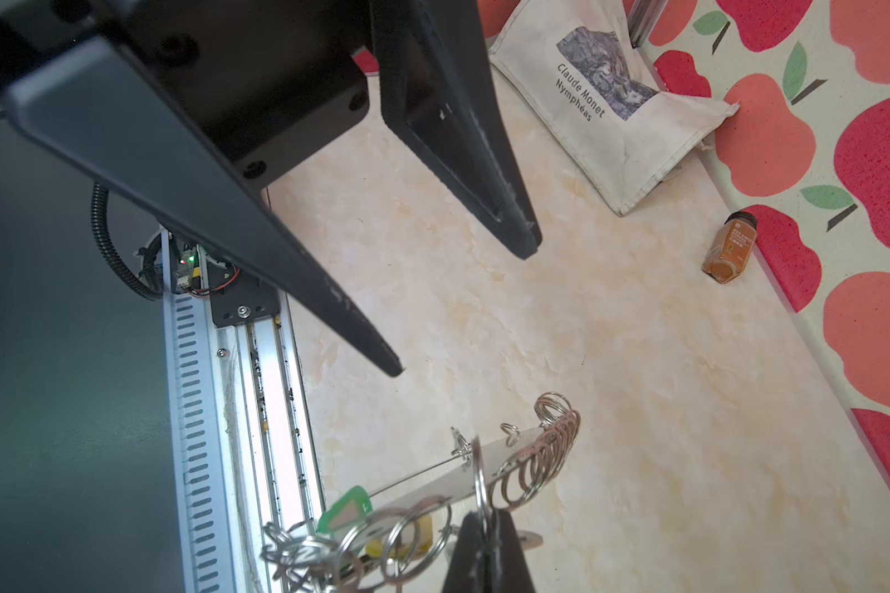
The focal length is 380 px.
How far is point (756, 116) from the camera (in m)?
0.606
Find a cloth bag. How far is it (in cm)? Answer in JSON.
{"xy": [626, 128], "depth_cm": 56.1}
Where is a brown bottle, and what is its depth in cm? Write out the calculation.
Location: (730, 254)
Endpoints: (716, 280), (749, 213)
Span in the image = √((749 − 716)² + (280 − 213)²) = 75 px
Real span ≈ 11.3 cm
Distance = focal length × real span ÷ span in the image = 380 × 11.3 ÷ 75 = 57.3 cm
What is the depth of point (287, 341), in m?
0.453
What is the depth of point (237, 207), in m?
0.074
